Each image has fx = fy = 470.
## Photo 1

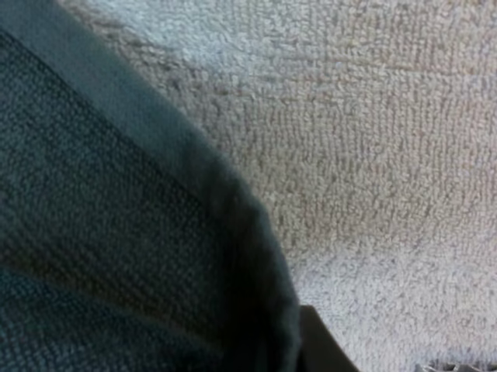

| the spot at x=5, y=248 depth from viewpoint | 127 millimetres. |
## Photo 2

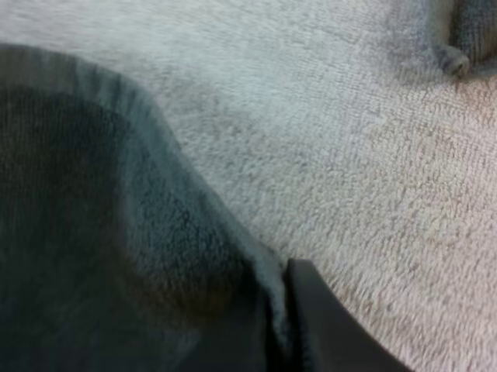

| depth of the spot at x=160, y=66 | 221 millimetres. |
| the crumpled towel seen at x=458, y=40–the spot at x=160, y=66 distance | 132 millimetres. |
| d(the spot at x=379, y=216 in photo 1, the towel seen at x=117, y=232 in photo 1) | 89 millimetres. |
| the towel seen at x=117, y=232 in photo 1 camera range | 134 millimetres. |
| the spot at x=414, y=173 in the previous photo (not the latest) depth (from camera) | 161 millimetres. |
